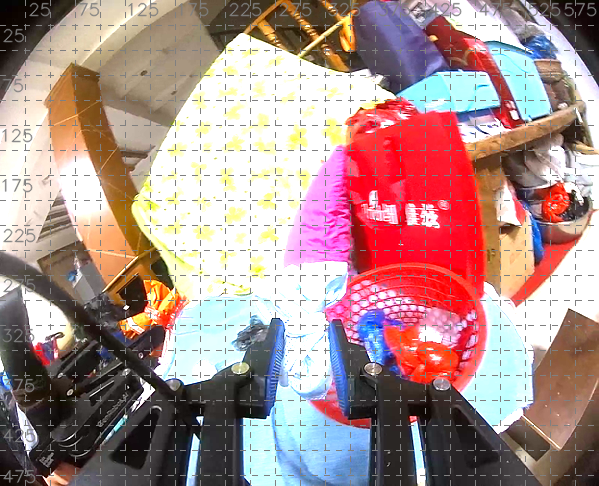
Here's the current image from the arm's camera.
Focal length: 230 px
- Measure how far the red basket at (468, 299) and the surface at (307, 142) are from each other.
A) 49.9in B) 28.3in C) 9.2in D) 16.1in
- B
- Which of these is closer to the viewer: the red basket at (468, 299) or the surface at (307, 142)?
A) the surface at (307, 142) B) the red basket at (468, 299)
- B
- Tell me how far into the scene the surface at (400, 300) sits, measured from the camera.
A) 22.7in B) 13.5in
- B
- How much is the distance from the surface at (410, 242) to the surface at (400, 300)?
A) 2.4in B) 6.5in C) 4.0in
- C
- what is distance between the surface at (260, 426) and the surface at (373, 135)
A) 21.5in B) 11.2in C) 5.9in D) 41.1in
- A
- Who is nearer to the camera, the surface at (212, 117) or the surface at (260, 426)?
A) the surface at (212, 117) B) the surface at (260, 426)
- B
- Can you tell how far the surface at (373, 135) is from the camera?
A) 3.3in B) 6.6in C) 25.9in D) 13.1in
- D
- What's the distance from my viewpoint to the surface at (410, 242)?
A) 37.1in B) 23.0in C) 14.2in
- C
